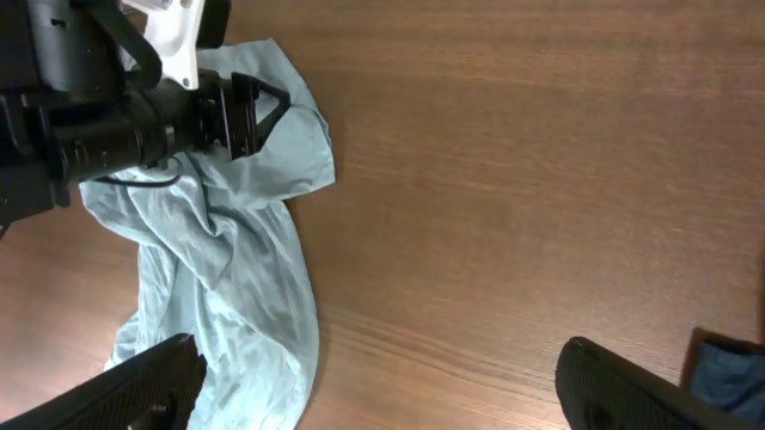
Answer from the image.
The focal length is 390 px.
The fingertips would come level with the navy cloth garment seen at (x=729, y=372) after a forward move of 15 cm.
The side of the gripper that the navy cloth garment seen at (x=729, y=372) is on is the right.
